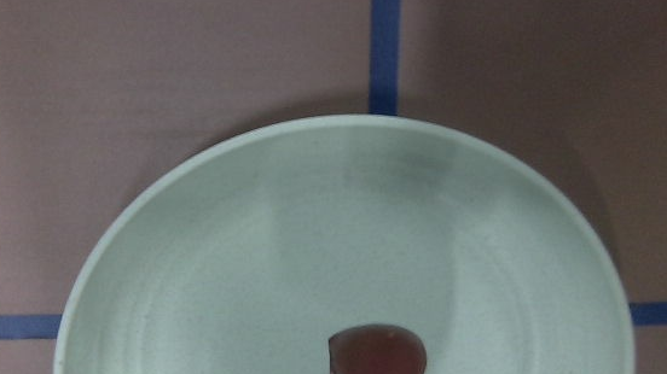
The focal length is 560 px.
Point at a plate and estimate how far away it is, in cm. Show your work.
Location: (303, 229)
Edges: (64, 315), (619, 282)
Size in pixels = √((619 - 64)² + (315 - 282)²) = 556 px
Actual size ≈ 18.1 cm
Distance from the camera = focal length · actual size / size in pixels = 560 · 18.1 / 556 = 18.2 cm
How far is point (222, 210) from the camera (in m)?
0.192
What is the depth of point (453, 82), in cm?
19.1
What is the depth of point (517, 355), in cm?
21.5
